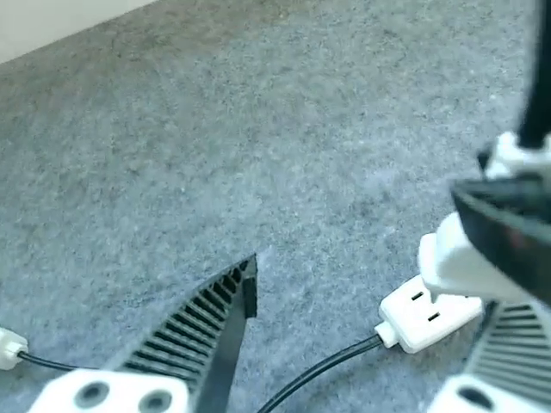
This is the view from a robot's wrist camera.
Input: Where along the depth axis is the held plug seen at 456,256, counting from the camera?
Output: 8.0 cm.
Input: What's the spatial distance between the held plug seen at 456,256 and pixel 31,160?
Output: 33.1 cm.
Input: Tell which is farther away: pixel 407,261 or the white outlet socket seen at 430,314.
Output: Pixel 407,261.
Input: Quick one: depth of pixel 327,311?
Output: 21.5 cm.
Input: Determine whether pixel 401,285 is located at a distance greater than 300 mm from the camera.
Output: Nope.
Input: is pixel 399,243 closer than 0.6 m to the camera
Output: Yep.
